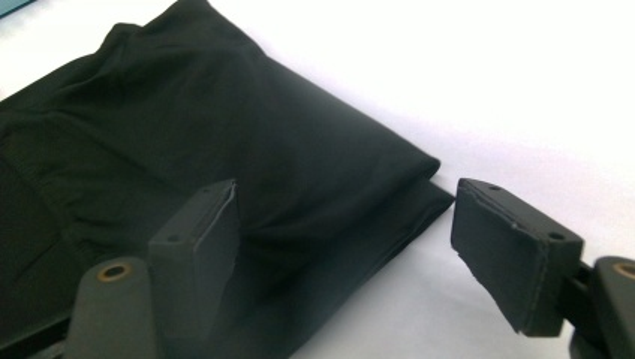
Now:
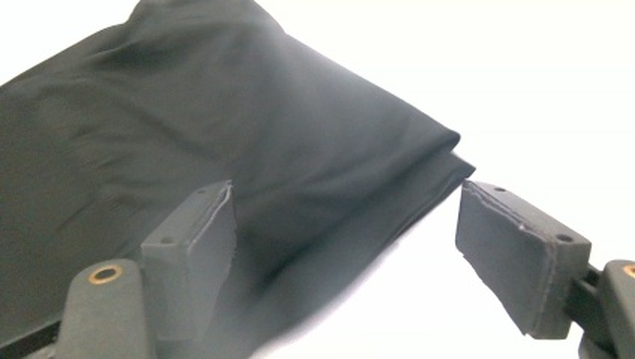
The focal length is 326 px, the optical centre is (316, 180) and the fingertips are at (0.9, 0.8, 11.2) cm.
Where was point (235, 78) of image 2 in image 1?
[208, 108]
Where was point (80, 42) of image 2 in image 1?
[49, 75]
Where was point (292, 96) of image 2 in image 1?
[269, 123]
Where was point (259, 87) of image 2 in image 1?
[232, 116]
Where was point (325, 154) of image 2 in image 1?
[297, 188]
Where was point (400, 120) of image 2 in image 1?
[378, 146]
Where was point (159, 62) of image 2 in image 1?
[129, 93]
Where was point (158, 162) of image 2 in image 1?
[125, 199]
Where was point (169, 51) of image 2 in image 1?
[140, 82]
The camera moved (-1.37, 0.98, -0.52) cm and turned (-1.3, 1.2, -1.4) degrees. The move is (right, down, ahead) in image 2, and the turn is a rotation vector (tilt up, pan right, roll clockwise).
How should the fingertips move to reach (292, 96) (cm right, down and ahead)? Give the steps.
Match in image 1: (269, 123)
Lens distortion: small
With the camera's turn undone = (269, 123) rotated by (1.3, -1.2, 1.4) degrees = (263, 114)
Disparity in x = 263 - 292 = -29 px
Pixels from centre = 263 - 316 = -53 px
Depth = (focal length × move right - pixels from centre × move ahead) / disparity = (326 × (-1.37) - (-53) × (-0.52)) / (-29) = (-446.62 - 27.56) / (-29) = -474.18 / (-29) = 16.4 cm
Right of the camera = (x - centre x) × depth / focal length = (292 - 316) × 16.4 / 326 = -1.2 cm
Down from the camera = (y - centre y) × depth / focal length = (96 - 180) × 16.4 / 326 = -4.2 cm
Offset = (right, down, depth) - fingertips = (-1.2, -4.2, 16.4) - (0.9, 0.8, 11.2) = (-2.1, -5.0, 5.2) cm
Would the fingertips close on that exact spot? no
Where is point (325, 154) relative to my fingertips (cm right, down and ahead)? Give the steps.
Match in image 1: (297, 188)
Lens distortion: small
With the camera's turn undone = (297, 188) rotated by (1.3, -1.2, 1.4) degrees = (290, 180)
Disparity in x = 290 - 325 = -35 px
Pixels from centre = 290 - 316 = -26 px
Depth = (focal length × move right - pixels from centre × move ahead) / disparity = (326 × (-1.37) - (-26) × (-0.52)) / (-35) = (-446.62 - 13.52) / (-35) = -460.14 / (-35) = 13.1 cm
Right of the camera = (x - centre x) × depth / focal length = (325 - 316) × 13.1 / 326 = 0.4 cm
Down from the camera = (y - centre y) × depth / focal length = (154 - 180) × 13.1 / 326 = -1.0 cm
Offset = (right, down, depth) - fingertips = (0.4, -1.0, 13.1) - (0.9, 0.8, 11.2) = (-0.5, -1.8, 1.9) cm
Would the fingertips close on that exact spot? no
